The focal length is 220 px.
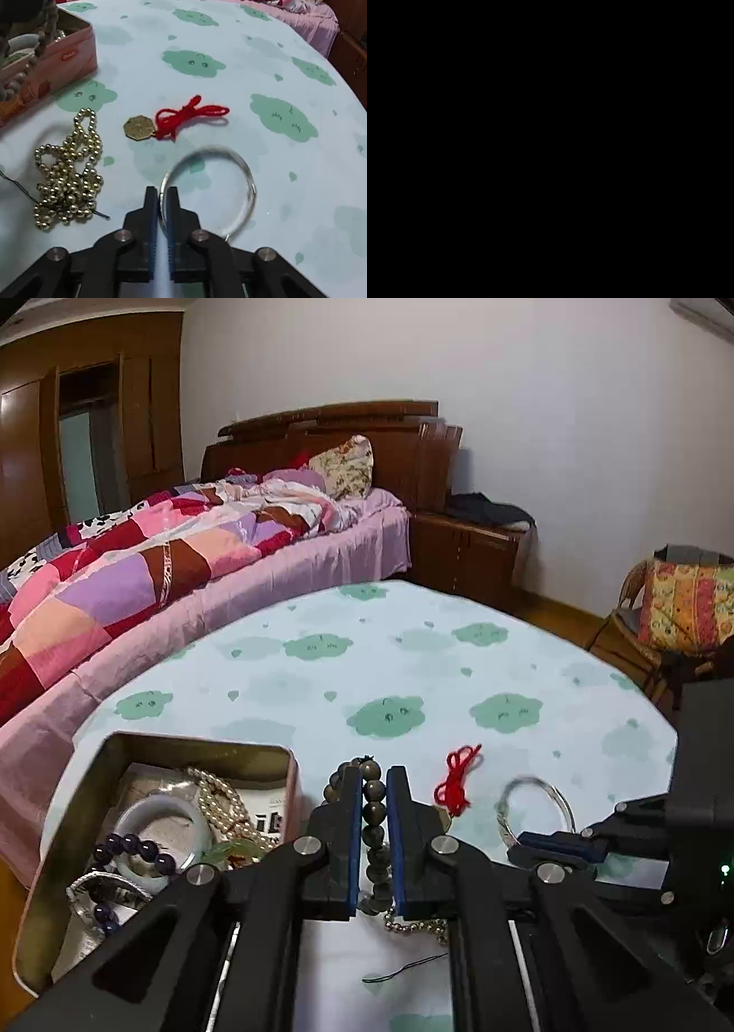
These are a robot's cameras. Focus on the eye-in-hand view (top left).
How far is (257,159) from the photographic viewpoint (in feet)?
0.509

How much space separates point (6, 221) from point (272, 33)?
38.4 centimetres

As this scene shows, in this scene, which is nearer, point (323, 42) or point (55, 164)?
point (55, 164)

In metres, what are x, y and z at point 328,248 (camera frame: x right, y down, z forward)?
(0.106, 0.072, 0.117)

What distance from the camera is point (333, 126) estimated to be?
18.5 cm

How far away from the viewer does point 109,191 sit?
128 millimetres

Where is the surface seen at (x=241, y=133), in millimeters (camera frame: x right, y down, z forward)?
(46, -12, 168)

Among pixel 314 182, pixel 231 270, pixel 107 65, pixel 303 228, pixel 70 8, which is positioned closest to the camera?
pixel 231 270

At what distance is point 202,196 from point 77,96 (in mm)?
134

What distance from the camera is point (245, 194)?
0.139 meters

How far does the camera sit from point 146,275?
6.8cm

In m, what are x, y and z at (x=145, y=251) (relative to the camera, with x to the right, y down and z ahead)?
(-0.014, 0.040, 0.075)

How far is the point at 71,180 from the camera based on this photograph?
0.401ft

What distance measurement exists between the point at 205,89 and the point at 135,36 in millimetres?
122

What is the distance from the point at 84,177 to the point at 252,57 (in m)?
0.220

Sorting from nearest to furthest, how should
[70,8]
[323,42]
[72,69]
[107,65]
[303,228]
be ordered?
[303,228] → [72,69] → [107,65] → [70,8] → [323,42]

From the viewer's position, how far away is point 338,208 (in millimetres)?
135

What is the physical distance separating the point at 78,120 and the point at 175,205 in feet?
0.339

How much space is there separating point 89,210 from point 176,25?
9.94 inches

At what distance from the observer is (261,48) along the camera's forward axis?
248mm

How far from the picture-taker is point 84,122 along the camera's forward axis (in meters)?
0.153

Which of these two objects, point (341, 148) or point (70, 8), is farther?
point (70, 8)
